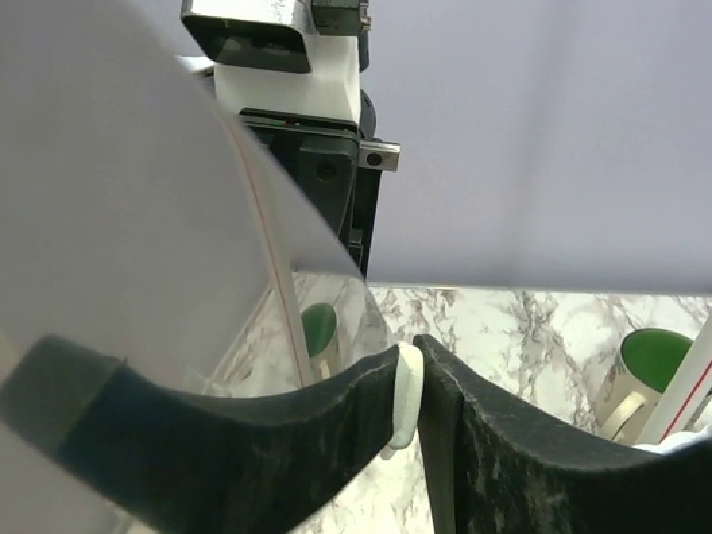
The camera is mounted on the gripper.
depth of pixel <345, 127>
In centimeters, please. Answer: 21.2 cm
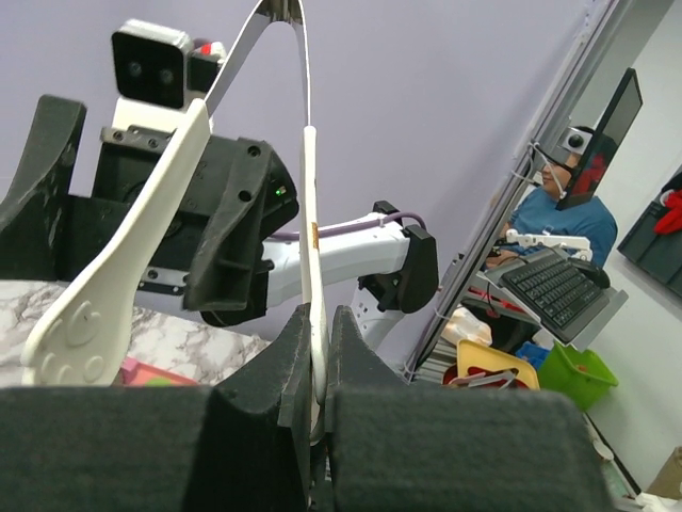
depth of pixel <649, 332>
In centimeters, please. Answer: 221.0 cm
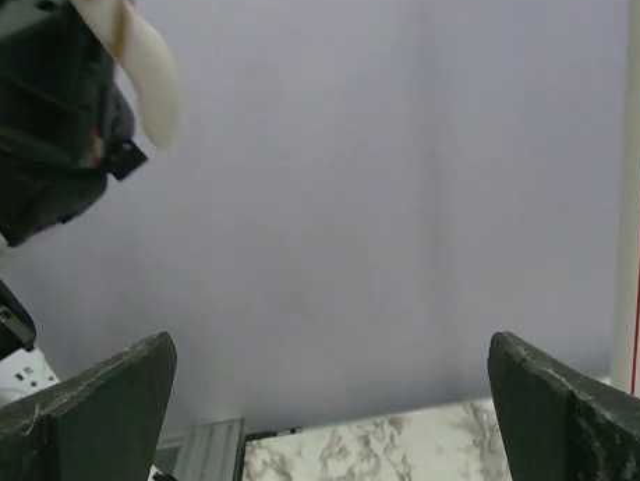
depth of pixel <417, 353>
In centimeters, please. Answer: 82.9 cm
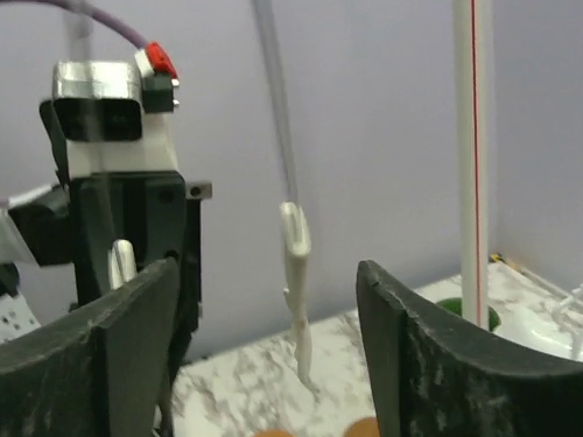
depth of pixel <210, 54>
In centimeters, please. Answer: 69.8 cm
